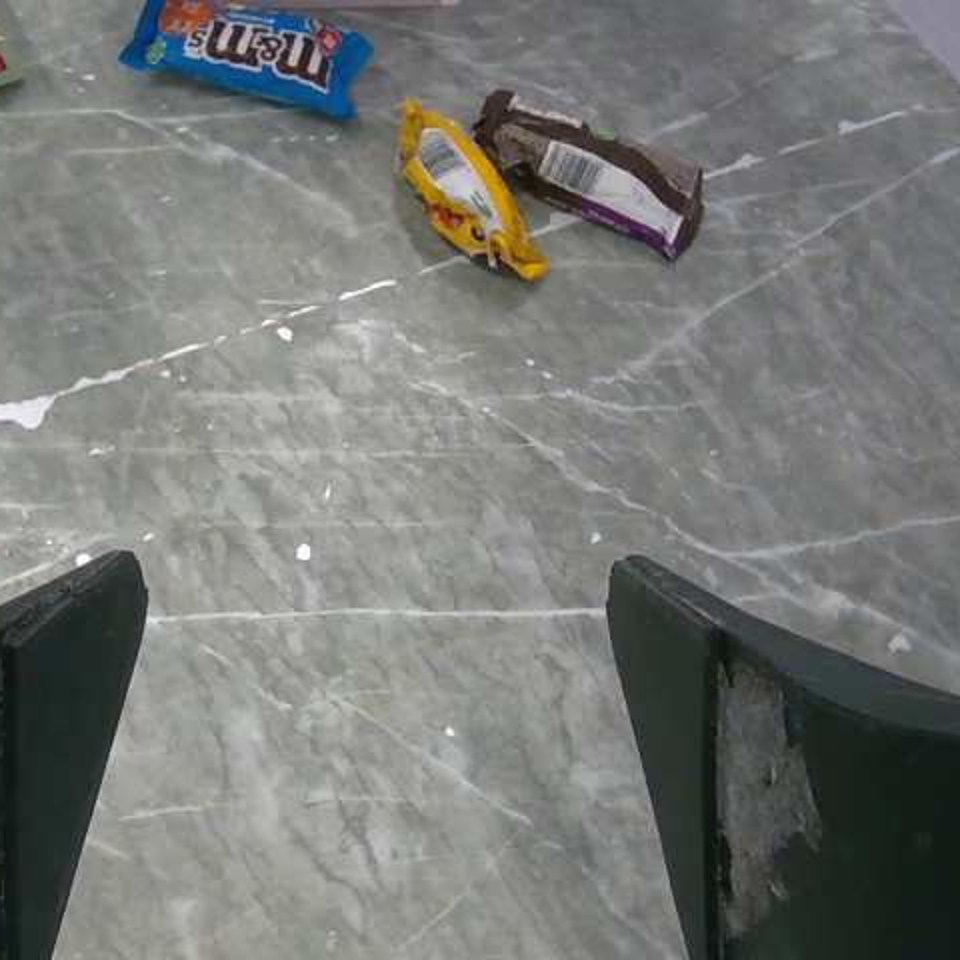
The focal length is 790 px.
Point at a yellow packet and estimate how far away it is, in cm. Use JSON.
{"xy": [459, 185], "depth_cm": 38.0}
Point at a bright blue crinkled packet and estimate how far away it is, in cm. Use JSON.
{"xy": [291, 59], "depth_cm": 42.1}
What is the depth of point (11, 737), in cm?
9.6
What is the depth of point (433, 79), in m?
0.458
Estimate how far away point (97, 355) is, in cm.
37.7
